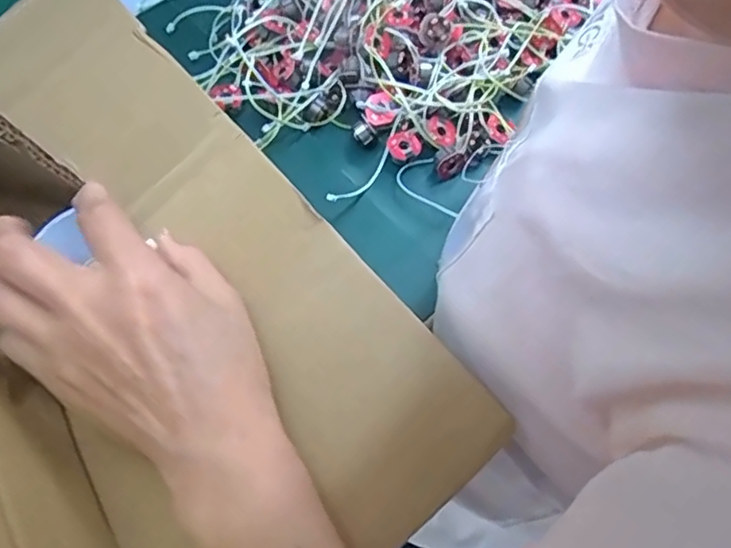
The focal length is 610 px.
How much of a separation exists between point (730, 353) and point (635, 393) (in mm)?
37

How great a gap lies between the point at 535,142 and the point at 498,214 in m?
0.03

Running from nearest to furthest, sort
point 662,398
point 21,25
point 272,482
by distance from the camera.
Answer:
1. point 662,398
2. point 272,482
3. point 21,25

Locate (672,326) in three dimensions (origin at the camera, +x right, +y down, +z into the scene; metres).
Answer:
(0.070, 0.012, 0.140)

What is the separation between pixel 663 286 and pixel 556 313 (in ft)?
0.16

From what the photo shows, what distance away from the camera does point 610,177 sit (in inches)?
6.41

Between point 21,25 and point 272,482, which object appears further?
point 21,25

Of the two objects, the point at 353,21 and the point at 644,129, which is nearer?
the point at 644,129

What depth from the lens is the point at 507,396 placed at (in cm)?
25.9

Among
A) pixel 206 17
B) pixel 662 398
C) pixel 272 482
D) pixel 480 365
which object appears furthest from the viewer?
pixel 206 17

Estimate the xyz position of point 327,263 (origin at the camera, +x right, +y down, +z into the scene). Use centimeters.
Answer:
(-1.7, -0.5, 27.3)

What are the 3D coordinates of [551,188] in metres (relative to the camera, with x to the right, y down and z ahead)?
(0.055, -0.025, 0.180)

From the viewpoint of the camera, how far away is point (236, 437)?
0.23 m

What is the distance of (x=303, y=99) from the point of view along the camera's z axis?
1.267ft

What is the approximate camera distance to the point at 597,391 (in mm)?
181

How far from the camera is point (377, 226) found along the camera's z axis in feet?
1.22

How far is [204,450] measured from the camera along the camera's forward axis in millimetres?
223

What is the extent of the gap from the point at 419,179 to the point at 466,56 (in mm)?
90

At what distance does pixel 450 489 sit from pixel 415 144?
0.705ft

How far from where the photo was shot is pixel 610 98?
6.84 inches

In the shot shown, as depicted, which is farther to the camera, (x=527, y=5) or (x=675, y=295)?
(x=527, y=5)

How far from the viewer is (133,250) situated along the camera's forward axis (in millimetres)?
239

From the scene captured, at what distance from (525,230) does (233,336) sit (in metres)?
0.12
